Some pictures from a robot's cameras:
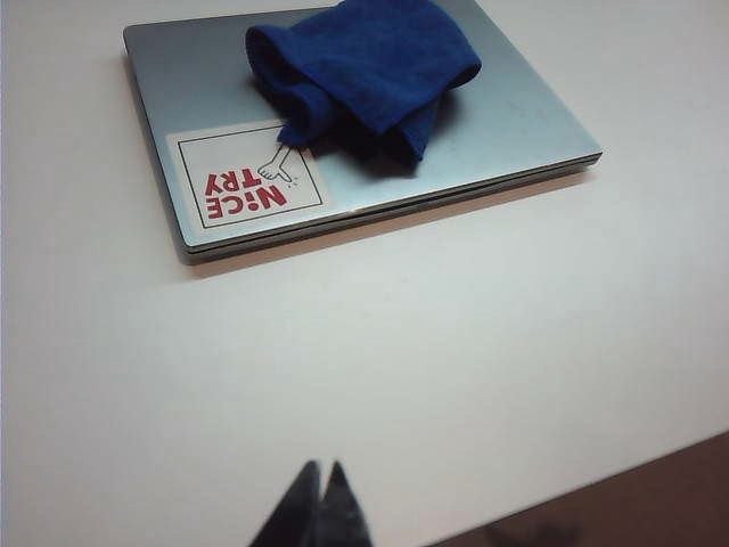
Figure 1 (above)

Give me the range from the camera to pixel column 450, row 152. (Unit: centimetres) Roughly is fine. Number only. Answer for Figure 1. 38
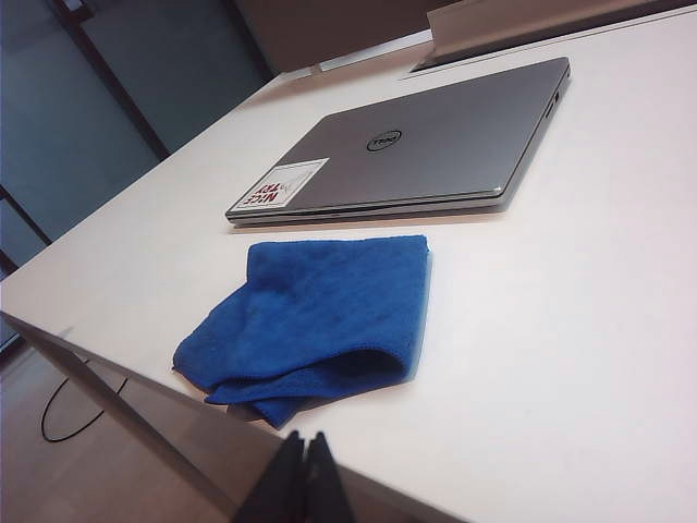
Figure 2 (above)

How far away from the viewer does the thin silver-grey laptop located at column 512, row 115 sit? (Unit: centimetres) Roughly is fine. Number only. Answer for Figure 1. 42
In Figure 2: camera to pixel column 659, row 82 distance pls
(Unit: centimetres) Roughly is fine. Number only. 42
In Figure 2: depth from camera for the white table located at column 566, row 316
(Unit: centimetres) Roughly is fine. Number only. 27
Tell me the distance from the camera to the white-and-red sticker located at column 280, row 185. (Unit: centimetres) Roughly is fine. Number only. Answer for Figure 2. 55
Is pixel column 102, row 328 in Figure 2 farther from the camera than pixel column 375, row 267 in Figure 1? Yes
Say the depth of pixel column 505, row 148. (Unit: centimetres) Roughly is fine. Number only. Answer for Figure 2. 40
